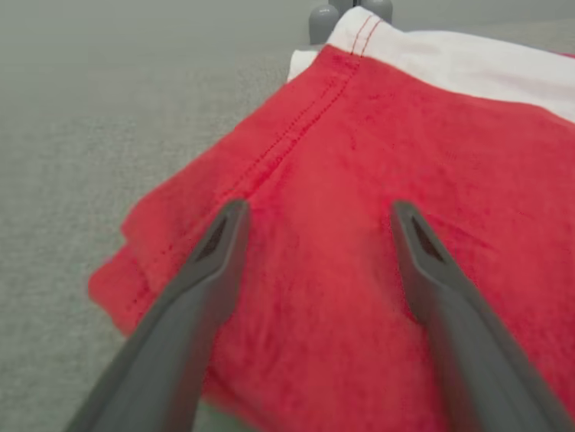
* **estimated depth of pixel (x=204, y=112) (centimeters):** 16.1
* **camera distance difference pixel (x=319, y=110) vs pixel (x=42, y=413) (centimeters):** 4.3
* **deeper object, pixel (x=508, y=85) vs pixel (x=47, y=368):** pixel (x=508, y=85)
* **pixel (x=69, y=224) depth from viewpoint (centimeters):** 13.2
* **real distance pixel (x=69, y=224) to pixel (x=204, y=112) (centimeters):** 6.6
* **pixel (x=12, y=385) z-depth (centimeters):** 10.4
